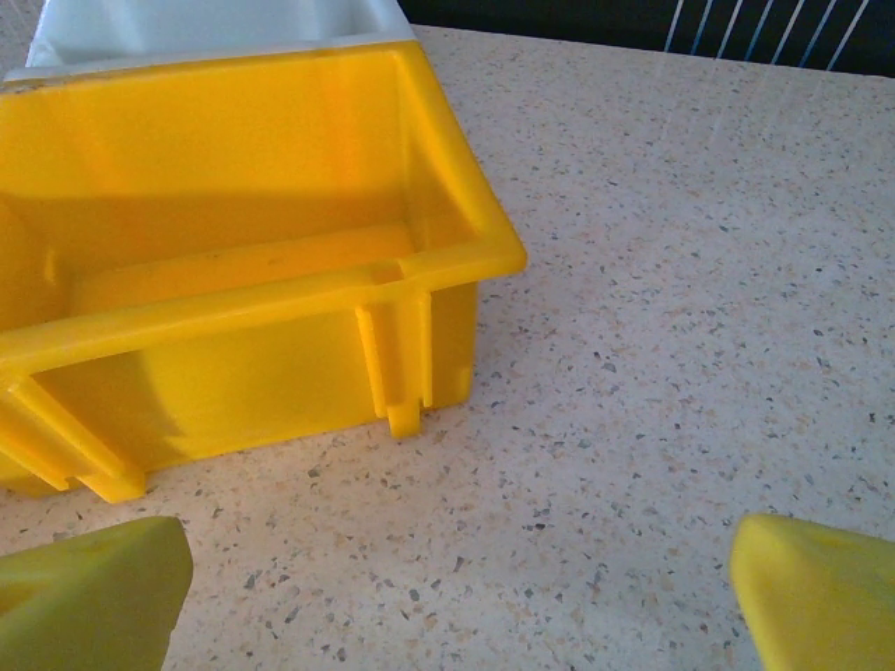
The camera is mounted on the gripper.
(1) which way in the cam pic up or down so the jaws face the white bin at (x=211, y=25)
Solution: up
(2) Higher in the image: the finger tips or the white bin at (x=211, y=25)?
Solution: the white bin at (x=211, y=25)
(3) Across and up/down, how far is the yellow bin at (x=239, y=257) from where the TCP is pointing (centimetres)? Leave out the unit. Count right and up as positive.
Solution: [-9.2, 0.0]
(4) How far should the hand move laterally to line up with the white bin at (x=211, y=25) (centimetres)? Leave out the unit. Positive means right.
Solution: -12.4
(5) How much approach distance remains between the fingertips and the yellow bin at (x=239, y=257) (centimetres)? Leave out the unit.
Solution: 15.8
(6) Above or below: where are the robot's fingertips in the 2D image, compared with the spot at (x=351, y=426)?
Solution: below
